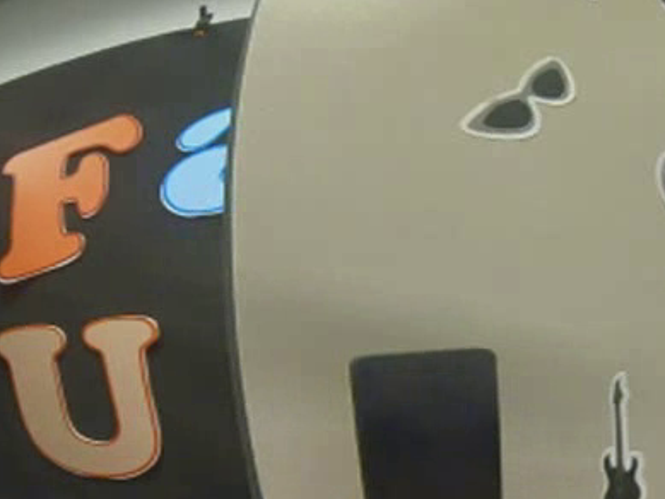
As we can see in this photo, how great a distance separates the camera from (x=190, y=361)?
76.3 cm

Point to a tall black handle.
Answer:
(428, 465)

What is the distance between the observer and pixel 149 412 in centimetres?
75.0

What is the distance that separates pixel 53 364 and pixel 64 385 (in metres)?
0.040

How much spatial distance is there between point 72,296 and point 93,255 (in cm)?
7.7

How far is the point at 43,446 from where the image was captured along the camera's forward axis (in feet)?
2.503

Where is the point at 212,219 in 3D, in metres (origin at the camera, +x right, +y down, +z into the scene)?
(-0.175, -0.056, 0.814)

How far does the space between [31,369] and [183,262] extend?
1.049 feet

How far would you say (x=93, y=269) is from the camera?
0.814 metres

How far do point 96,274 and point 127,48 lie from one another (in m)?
0.506

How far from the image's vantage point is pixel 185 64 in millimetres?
933

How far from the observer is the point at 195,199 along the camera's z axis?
824mm

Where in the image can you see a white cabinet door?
[541, 311]

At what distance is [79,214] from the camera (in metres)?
0.853

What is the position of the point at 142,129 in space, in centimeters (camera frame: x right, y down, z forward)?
(-32.1, -24.4, 89.2)

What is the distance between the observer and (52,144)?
91.2 cm
